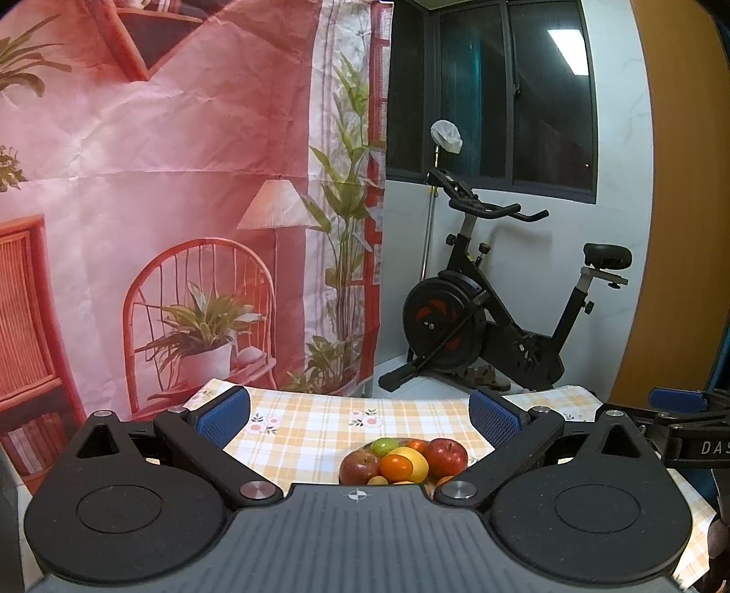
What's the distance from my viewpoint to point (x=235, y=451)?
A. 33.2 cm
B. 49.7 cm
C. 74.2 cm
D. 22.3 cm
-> B
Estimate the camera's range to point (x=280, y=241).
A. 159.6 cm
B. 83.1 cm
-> B
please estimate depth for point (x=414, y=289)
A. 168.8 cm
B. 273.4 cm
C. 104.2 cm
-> A
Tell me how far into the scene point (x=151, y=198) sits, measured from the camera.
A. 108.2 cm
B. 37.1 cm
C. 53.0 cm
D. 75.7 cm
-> C
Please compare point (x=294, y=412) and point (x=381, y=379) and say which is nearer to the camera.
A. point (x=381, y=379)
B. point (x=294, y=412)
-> B
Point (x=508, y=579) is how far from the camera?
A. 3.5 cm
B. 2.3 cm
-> A
